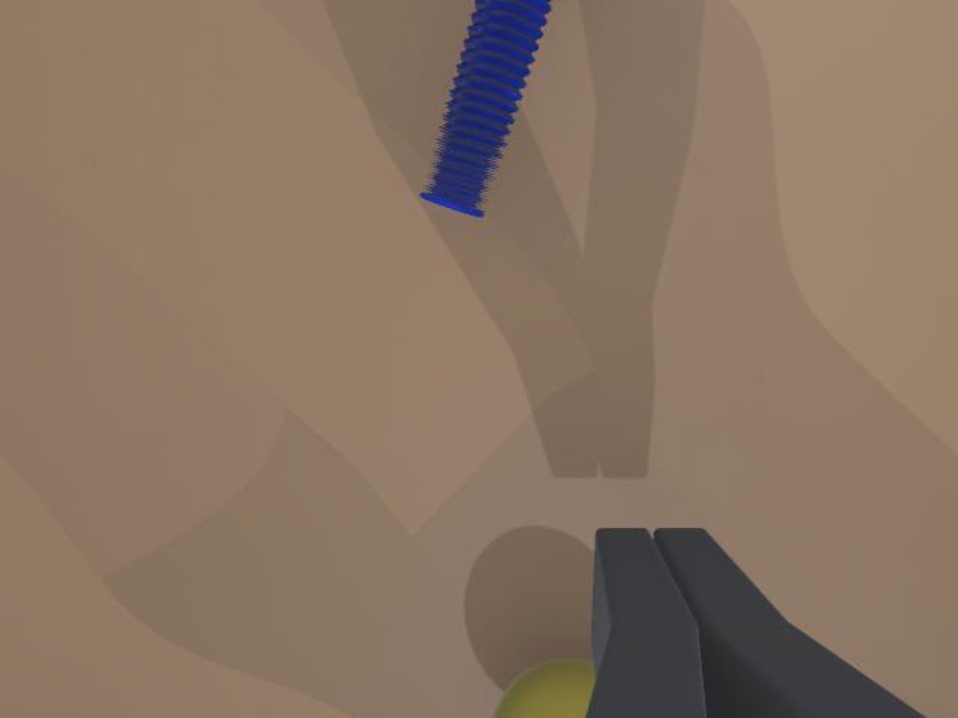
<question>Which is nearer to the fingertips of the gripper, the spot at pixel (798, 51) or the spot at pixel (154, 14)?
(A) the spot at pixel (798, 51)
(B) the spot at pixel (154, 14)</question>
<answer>A</answer>
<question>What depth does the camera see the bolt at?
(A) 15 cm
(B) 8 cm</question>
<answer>B</answer>
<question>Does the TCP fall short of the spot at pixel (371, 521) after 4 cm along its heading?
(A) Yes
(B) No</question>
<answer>B</answer>
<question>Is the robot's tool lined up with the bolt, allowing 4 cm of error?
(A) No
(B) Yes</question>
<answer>A</answer>
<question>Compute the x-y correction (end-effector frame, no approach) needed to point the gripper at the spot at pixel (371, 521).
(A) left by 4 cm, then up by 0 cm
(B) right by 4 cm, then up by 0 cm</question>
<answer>A</answer>
